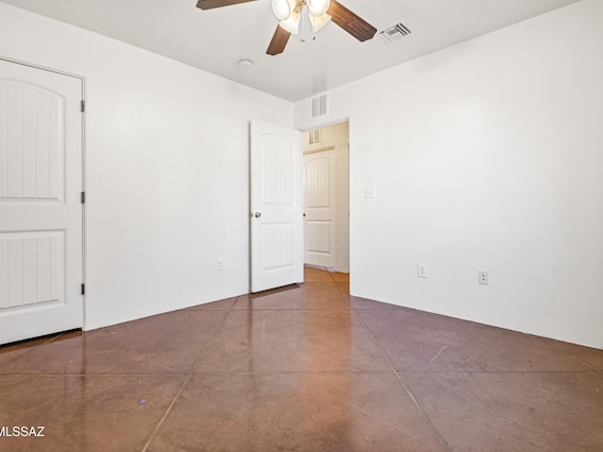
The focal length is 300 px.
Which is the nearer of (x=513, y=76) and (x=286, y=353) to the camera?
(x=286, y=353)

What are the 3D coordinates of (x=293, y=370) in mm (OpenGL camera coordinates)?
(-50, -871, -1783)

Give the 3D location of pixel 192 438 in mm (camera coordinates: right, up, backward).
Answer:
(-457, -890, -1227)

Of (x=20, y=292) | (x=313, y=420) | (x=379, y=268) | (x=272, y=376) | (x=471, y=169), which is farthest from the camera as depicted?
(x=379, y=268)

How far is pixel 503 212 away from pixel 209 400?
2568 mm

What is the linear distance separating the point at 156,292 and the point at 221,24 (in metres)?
2.40

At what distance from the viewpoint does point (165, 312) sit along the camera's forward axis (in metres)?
2.83

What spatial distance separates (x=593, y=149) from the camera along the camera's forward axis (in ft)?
7.07

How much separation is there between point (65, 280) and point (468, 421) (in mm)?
2854

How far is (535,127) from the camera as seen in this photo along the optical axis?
93.0 inches

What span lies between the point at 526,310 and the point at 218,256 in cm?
287

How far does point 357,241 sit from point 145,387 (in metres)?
2.48

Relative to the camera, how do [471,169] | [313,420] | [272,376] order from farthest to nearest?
[471,169], [272,376], [313,420]

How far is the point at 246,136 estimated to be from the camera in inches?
138

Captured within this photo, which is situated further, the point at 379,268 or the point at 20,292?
the point at 379,268

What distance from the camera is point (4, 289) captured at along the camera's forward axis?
2.08 metres

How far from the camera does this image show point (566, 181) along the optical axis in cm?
225

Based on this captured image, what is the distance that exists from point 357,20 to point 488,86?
145 centimetres

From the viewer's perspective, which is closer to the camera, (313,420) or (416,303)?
(313,420)

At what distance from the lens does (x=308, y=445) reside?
1.20 m

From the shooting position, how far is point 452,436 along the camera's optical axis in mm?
1268

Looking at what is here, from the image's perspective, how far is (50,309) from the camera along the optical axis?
226cm

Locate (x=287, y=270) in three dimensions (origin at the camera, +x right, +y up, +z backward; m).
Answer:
(-0.19, -0.57, -3.85)
